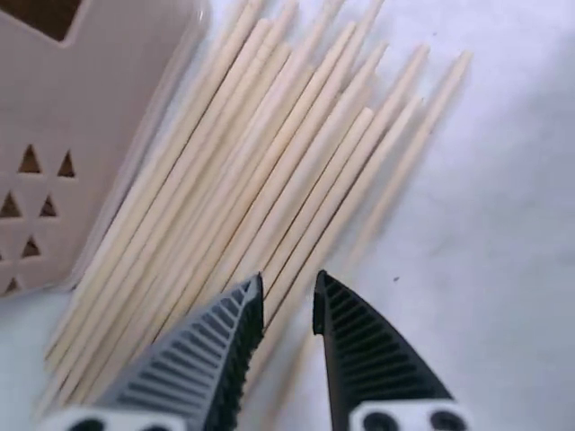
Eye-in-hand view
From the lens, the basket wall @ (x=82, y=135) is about 13.8cm away.
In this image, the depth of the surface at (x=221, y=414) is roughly 8.1cm.
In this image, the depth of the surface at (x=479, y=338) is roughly 15.1cm.
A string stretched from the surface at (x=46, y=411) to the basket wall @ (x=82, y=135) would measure 13.5cm.
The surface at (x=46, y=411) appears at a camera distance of 18.8cm.
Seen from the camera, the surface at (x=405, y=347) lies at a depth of 9.5cm.
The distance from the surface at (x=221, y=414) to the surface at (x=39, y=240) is 10.4cm.
